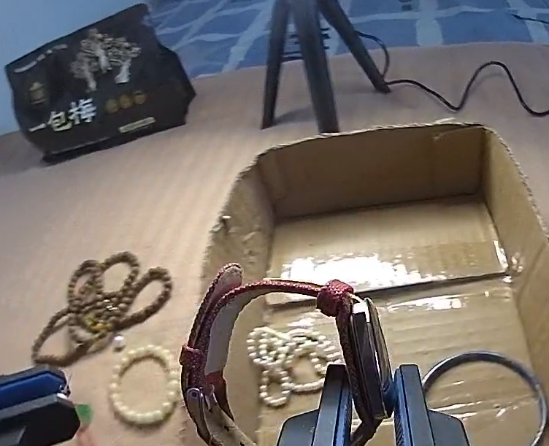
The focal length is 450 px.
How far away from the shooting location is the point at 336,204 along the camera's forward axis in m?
0.324

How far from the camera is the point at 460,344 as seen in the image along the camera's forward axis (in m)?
0.226

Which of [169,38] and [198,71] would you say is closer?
[198,71]

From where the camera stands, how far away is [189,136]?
49.5 centimetres

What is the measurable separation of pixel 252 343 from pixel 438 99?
0.976 ft

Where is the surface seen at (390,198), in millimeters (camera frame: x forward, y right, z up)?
(313, 82, 18)

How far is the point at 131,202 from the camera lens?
43.8 centimetres

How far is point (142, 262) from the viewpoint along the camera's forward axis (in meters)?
0.368

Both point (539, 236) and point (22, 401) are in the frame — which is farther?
point (539, 236)

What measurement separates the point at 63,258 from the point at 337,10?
0.344m

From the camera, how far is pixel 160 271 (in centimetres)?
34.6

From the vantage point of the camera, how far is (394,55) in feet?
1.629

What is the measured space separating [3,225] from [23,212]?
36 millimetres

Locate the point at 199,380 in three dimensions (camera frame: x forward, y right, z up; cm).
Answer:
(12.3, -2.3, -4.4)

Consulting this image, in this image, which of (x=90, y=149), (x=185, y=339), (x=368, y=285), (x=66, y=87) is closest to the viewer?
(x=368, y=285)

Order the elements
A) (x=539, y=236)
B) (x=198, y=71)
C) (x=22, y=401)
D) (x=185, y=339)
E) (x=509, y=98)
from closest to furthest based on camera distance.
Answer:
(x=22, y=401) → (x=539, y=236) → (x=185, y=339) → (x=509, y=98) → (x=198, y=71)

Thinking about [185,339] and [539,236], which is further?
[185,339]

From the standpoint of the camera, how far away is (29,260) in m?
0.433

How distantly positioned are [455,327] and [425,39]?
437 mm

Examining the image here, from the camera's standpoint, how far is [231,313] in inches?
5.20

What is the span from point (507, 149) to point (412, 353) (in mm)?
134

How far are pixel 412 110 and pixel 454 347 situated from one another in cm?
25.7

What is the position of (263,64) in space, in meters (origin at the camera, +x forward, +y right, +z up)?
(0.607, -0.023, 0.222)
